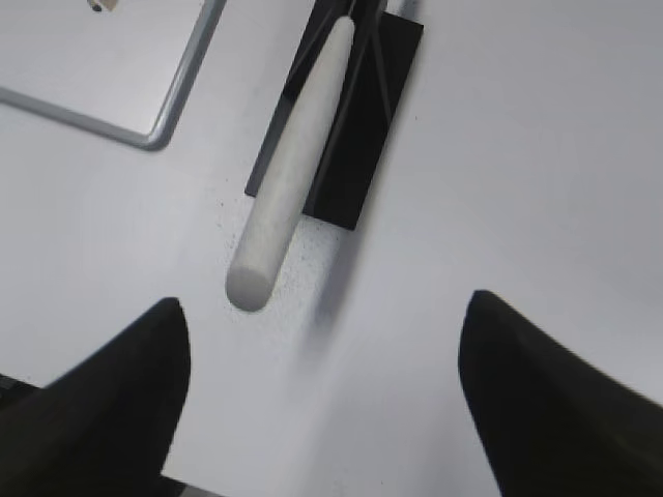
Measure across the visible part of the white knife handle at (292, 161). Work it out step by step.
Physical size ≈ 1.7 cm
Edge pixels: (274, 155), (315, 170)
Apparent size = sqrt((315 - 274)^2 + (170 - 155)^2) = 44 px
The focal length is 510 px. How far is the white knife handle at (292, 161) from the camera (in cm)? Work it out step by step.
Distance = focal length * physical size / apparent size = 510 * 1.7 / 44 = 19.7 cm
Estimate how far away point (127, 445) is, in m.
0.087
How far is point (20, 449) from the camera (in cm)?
6.4
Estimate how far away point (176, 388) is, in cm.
11.0
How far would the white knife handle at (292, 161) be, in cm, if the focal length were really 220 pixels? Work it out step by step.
Distance = focal length * physical size / apparent size = 220 * 1.7 / 44 = 8.5 cm
